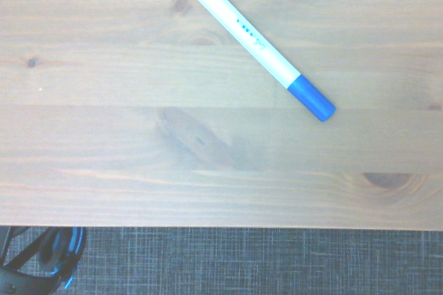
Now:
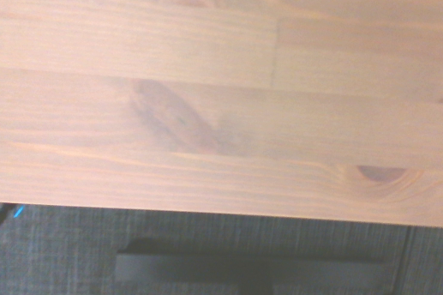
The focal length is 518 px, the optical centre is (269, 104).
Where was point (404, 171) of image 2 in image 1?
[409, 175]
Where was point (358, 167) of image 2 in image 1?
[365, 175]
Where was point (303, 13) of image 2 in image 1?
[296, 41]
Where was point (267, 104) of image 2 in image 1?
[273, 121]
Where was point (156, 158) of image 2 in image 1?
[179, 178]
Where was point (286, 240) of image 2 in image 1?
out of view
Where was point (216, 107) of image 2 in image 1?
[229, 128]
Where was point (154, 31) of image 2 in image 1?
[174, 67]
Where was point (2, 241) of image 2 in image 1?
out of view
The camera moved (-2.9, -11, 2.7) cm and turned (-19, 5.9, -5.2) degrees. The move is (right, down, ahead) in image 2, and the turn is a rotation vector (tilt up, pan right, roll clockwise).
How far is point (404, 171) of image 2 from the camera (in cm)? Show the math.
Match in image 1: (409, 175)
Lens distortion: small
Corrected for the turn = (409, 175) rotated by (19, -5.9, 5.2) degrees = (354, 12)
Shift in y = 12 - 171 = -159 px
Pixels from centre = 12 - 104 = -92 px
Depth = (focal length * move down - pixels from centre * move ahead) / shift = (518 * (-11) - (-92) * 2.7) / (-159) = (-5698 - (-248.4)) / (-159) = -5449.6 / (-159) = 34.3 cm
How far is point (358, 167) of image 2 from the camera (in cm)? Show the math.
Match in image 1: (365, 175)
Lens distortion: small
Corrected for the turn = (365, 175) rotated by (19, -5.9, 5.2) degrees = (312, 8)
Shift in y = 8 - 167 = -159 px
Pixels from centre = 8 - 104 = -96 px
Depth = (focal length * move down - pixels from centre * move ahead) / shift = (518 * (-11) - (-96) * 2.7) / (-159) = (-5698 - (-259.2)) / (-159) = -5438.8 / (-159) = 34.2 cm
